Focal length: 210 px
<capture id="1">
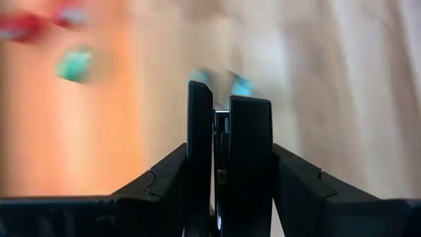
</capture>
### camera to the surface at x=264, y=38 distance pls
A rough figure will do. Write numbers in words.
one hundred eighty-two millimetres

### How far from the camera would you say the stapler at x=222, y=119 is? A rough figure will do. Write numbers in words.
ninety-two millimetres

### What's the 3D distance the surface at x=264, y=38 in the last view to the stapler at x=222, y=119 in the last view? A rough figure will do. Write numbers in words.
one hundred twenty-one millimetres

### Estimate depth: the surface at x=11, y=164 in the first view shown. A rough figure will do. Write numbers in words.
two hundred thirty-nine millimetres

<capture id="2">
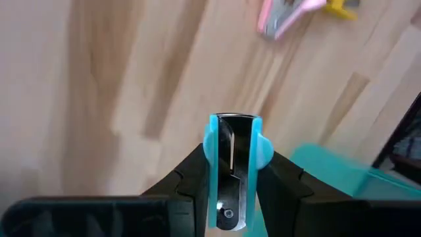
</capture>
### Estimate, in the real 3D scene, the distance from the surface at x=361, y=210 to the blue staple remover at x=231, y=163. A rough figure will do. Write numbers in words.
fifty-seven millimetres

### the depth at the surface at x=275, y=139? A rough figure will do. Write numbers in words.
two hundred forty-two millimetres

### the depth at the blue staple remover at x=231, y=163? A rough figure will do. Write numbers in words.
ninety-two millimetres

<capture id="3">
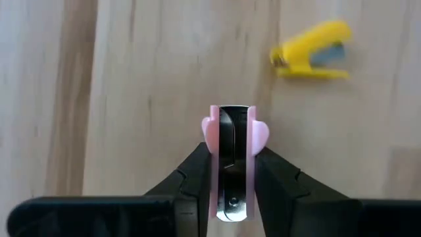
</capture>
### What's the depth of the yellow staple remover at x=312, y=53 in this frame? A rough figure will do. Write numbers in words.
one hundred eight millimetres

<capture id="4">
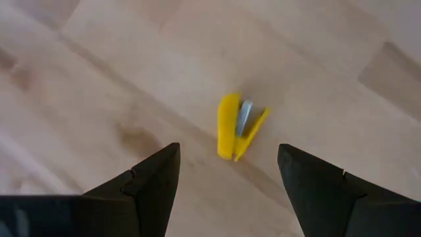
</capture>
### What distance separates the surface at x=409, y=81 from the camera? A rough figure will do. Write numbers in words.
one hundred thirty-six millimetres

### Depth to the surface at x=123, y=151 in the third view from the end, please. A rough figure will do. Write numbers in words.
one hundred ninety-two millimetres

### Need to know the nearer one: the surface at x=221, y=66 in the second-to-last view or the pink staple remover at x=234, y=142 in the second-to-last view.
the pink staple remover at x=234, y=142 in the second-to-last view

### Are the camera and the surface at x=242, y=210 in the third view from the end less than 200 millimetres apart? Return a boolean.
true

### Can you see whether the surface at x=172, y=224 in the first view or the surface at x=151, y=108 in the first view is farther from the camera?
the surface at x=151, y=108 in the first view

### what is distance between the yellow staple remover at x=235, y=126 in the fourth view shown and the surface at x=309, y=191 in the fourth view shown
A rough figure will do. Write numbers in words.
sixty millimetres

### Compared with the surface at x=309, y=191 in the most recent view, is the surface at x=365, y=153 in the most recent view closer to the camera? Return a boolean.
false

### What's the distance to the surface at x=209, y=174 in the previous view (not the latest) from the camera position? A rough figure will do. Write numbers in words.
eighty-five millimetres

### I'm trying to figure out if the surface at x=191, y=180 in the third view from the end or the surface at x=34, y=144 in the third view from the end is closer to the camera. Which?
the surface at x=191, y=180 in the third view from the end

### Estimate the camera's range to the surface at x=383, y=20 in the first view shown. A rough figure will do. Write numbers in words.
one hundred sixty-one millimetres

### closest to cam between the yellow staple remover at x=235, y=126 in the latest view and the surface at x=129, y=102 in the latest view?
the yellow staple remover at x=235, y=126 in the latest view

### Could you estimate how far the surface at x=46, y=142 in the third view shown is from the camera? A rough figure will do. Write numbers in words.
one hundred nine millimetres

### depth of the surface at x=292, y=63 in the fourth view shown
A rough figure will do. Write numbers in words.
one hundred forty-three millimetres

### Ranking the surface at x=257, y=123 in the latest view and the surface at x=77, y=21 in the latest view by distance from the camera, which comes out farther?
the surface at x=77, y=21 in the latest view

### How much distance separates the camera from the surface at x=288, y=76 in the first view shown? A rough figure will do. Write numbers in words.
one hundred seventy-six millimetres

